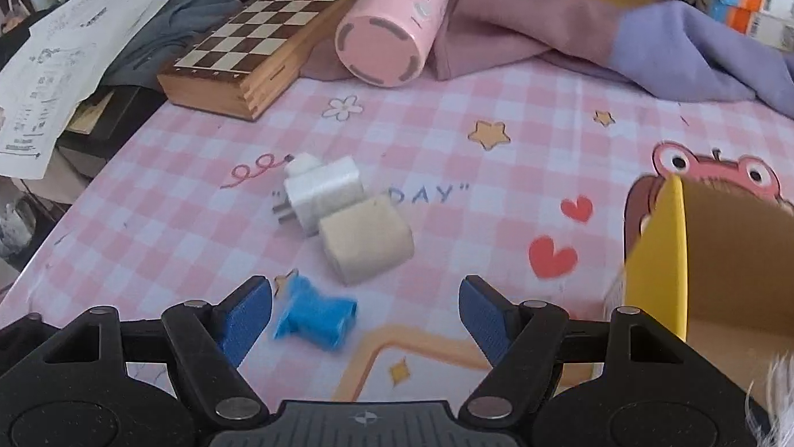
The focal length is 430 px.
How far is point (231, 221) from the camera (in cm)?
33.9
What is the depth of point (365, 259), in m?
0.267
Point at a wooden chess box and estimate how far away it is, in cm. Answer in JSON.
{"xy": [262, 39], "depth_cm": 44.0}
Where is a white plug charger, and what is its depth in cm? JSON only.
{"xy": [324, 193], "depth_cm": 28.9}
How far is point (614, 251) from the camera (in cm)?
25.6
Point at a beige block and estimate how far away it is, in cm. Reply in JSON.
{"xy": [366, 241], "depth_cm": 26.9}
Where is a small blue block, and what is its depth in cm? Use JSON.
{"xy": [316, 316], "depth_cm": 24.5}
